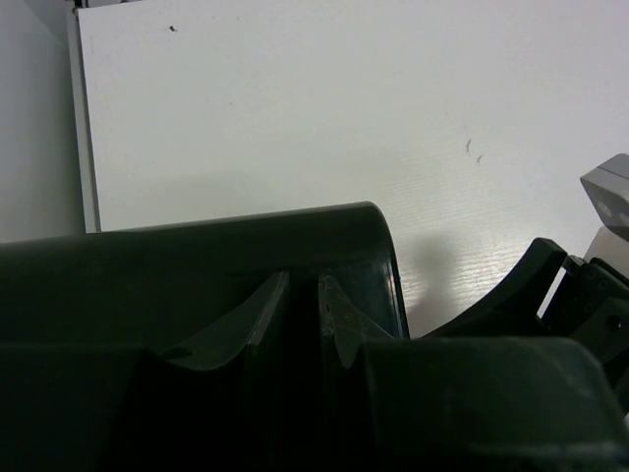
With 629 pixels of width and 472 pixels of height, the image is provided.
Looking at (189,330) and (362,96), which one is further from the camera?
(362,96)

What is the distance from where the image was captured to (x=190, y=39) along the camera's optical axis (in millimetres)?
341

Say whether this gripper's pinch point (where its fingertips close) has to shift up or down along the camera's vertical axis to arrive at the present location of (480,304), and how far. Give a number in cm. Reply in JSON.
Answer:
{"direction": "down", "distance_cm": 2.3}

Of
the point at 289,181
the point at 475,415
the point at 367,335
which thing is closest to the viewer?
the point at 475,415

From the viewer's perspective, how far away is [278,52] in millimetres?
346

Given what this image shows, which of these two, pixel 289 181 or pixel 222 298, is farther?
pixel 289 181

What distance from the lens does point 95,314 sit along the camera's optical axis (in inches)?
5.17

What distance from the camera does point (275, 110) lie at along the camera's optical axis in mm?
337

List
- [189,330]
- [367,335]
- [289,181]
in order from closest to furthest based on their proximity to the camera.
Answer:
[367,335], [189,330], [289,181]

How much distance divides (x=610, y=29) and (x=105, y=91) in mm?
480

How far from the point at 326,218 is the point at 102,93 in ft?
0.932

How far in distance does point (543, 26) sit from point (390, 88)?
17.0 centimetres

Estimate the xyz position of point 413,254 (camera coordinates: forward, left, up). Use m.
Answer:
(0.327, -0.081, -0.015)

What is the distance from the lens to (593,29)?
37.5cm

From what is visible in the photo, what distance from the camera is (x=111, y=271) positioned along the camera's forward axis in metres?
0.135

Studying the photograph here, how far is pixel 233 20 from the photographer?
347 millimetres

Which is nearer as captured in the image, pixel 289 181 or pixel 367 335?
pixel 367 335

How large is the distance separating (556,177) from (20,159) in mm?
463

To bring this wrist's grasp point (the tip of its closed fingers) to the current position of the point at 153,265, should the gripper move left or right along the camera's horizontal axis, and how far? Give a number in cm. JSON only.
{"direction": "left", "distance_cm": 5.2}

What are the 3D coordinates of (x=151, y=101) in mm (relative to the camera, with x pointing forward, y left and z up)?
(329, 143, 116)

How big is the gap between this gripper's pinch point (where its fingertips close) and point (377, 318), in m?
0.032

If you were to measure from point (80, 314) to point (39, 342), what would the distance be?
0.016 m

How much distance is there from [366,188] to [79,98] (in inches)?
10.09

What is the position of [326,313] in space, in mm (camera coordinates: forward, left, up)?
(102, -2, -20)

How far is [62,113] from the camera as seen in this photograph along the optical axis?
331mm

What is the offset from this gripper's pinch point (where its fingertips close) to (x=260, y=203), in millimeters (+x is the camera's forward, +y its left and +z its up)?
(174, 41, 46)

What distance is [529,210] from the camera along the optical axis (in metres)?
0.341
